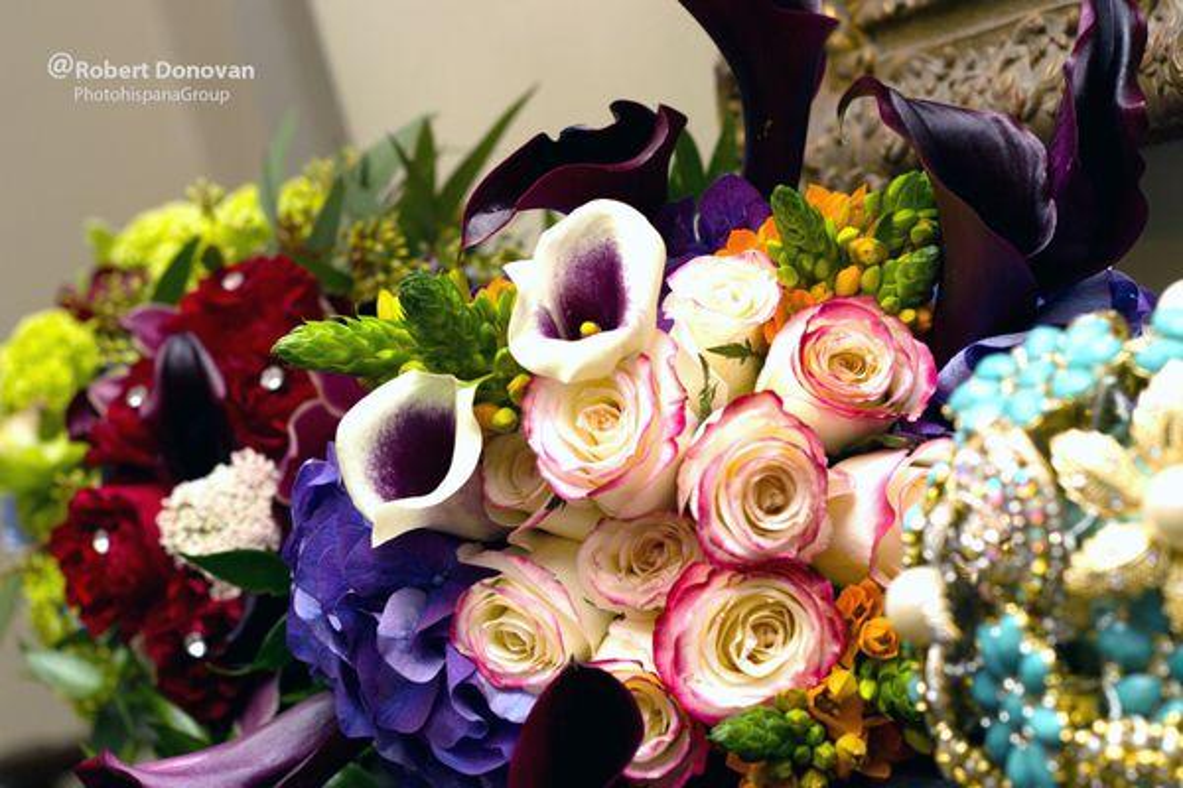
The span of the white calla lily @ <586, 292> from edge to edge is 46 mm.
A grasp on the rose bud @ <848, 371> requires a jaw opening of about 49 mm.
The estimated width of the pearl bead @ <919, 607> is 18 mm.
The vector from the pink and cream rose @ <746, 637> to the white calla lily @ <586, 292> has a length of 113 mm.
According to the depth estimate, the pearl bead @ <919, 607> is 516 mm from the camera.
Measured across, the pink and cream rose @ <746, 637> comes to 53 mm.
